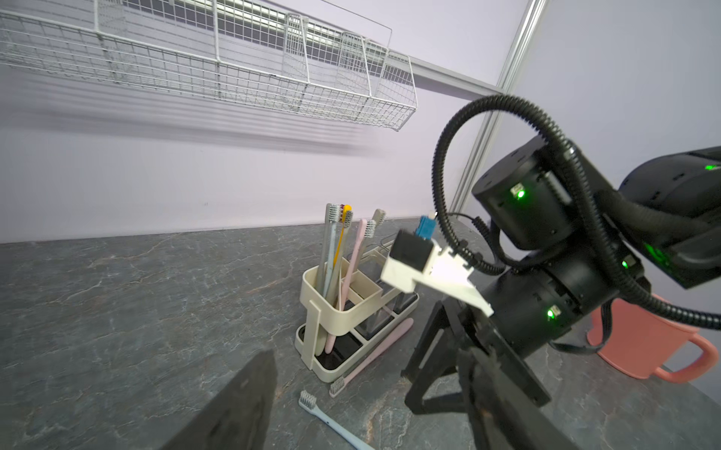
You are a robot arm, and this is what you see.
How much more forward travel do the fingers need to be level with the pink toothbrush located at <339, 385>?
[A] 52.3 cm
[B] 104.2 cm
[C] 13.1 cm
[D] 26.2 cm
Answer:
[C]
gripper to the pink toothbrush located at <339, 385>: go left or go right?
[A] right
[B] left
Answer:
[B]
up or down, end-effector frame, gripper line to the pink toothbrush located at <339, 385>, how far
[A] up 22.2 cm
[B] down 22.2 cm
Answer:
[B]
